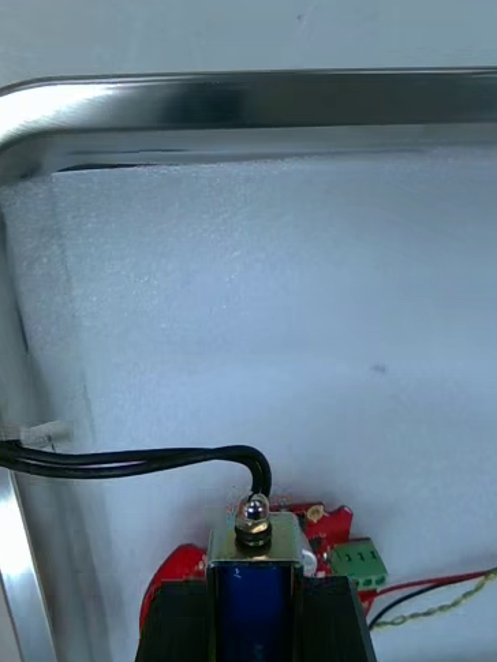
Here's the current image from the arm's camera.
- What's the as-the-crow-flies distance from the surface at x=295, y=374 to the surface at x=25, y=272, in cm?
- Just about 8.8 centimeters.
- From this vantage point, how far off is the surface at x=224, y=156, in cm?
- Around 15.0 centimeters.
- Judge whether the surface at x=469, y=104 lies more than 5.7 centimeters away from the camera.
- yes
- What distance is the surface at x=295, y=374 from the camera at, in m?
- Maybe 0.177 meters.
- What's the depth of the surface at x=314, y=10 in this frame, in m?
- I'd say 0.146 meters.
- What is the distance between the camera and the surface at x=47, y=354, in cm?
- It's roughly 16.5 centimeters from the lens.
